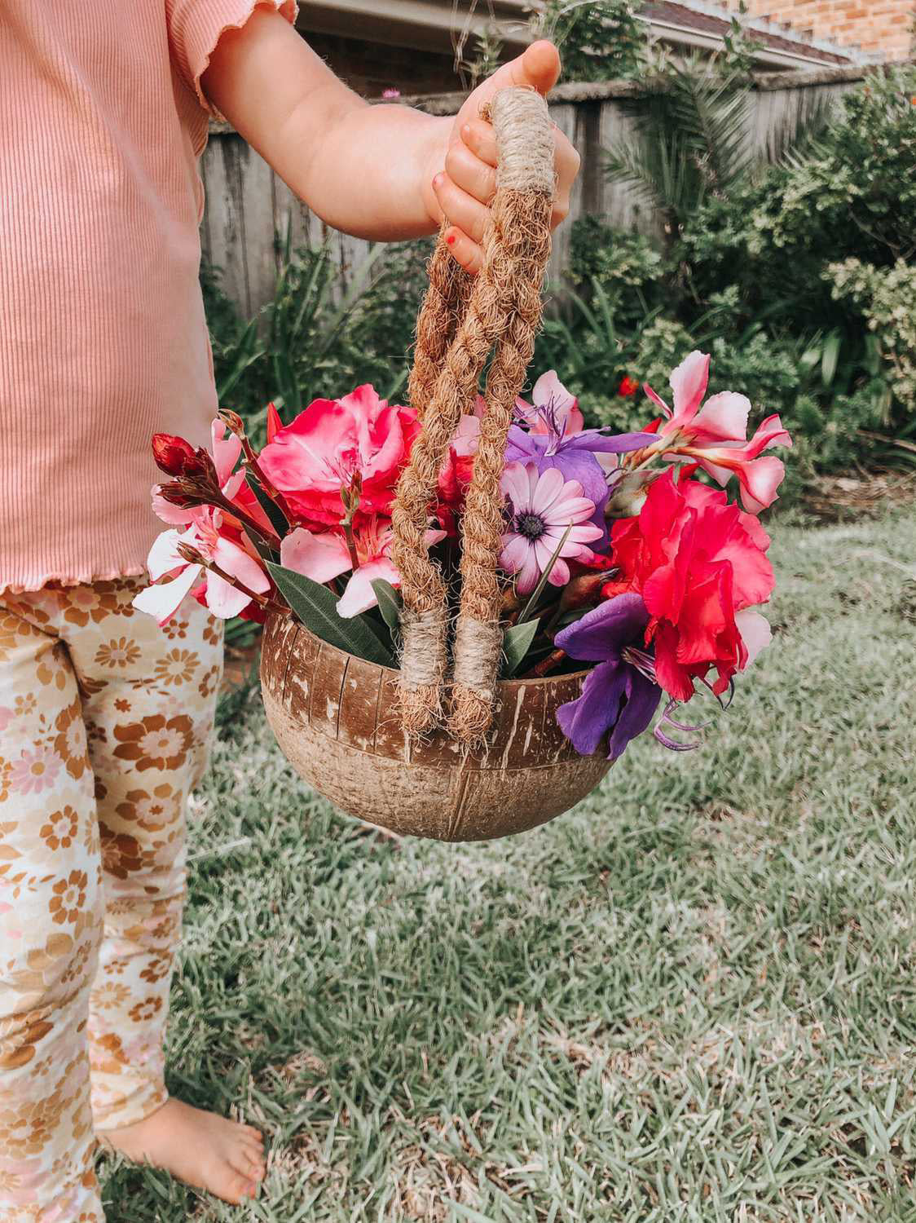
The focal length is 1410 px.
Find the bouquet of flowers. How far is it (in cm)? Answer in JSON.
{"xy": [565, 538], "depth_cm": 52.4}
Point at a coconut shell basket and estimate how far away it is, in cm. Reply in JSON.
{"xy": [450, 669], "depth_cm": 51.9}
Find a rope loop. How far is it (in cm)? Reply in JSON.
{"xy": [440, 410], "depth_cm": 50.1}
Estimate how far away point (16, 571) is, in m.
0.626
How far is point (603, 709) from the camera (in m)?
0.525
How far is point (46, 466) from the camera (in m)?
0.624
